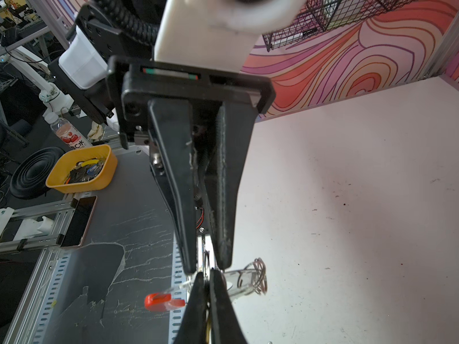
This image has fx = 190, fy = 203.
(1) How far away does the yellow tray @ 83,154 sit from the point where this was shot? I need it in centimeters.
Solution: 76.1cm
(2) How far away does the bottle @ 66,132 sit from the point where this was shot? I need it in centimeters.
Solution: 73.6cm
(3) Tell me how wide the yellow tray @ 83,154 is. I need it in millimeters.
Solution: 259mm
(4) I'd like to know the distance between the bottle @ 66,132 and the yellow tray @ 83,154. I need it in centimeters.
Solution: 9.7cm
